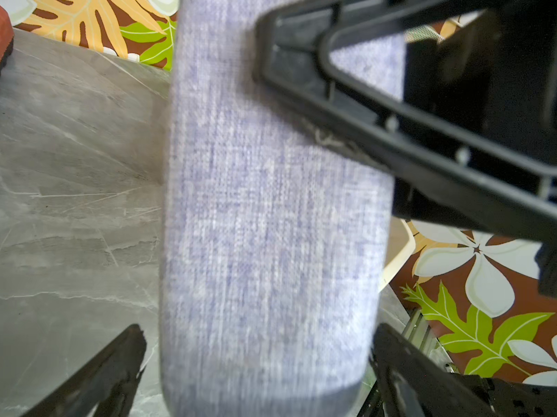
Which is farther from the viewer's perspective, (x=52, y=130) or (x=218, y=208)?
(x=52, y=130)

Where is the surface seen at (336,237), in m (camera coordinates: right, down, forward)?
(0.016, 0.008, 0.067)

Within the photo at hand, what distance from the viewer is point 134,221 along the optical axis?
0.295m

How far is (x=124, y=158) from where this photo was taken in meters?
0.333

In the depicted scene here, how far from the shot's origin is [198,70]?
0.064 metres

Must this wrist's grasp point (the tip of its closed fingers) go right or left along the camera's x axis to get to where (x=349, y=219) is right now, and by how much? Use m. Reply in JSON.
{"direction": "right", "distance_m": 0.028}

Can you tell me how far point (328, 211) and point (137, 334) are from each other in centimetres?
8.4

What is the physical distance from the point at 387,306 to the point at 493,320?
0.209 metres

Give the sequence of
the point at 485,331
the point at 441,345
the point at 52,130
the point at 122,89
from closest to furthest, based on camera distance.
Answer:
1. the point at 52,130
2. the point at 122,89
3. the point at 485,331
4. the point at 441,345

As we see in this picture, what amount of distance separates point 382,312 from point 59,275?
57.2 cm

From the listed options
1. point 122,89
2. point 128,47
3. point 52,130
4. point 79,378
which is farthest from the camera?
point 128,47

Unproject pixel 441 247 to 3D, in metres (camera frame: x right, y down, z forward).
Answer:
(0.378, 0.085, 0.588)

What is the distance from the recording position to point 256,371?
6.7cm

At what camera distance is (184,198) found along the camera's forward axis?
2.55 inches

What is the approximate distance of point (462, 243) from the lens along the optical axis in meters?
0.560

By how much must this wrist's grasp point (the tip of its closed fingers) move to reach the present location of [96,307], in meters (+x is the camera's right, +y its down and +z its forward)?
(-0.180, 0.047, 0.131)

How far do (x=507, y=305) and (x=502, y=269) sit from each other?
0.070 metres

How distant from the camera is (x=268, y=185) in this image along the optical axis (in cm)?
6.6

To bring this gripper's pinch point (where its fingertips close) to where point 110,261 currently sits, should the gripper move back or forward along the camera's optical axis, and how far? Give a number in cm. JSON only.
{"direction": "forward", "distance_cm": 16.0}

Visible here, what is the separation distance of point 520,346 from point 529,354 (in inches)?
0.59

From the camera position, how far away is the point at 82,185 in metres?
0.277

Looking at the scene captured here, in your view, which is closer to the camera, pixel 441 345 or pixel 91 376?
pixel 91 376

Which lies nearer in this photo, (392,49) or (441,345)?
(392,49)

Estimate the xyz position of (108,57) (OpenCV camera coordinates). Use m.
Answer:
(-0.327, -0.272, 0.419)

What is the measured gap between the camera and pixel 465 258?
22.04 inches

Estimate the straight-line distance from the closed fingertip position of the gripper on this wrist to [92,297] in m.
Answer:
0.232

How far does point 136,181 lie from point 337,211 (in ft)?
1.132
